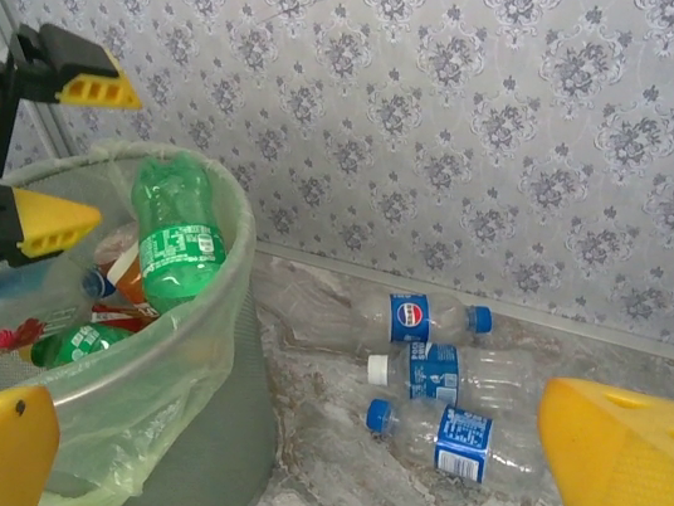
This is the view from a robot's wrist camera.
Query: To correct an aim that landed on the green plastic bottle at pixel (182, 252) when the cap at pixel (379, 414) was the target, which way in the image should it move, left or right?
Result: right
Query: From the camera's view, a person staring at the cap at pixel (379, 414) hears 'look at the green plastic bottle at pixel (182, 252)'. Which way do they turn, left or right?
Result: left
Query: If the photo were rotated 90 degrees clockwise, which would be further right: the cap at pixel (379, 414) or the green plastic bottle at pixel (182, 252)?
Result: the green plastic bottle
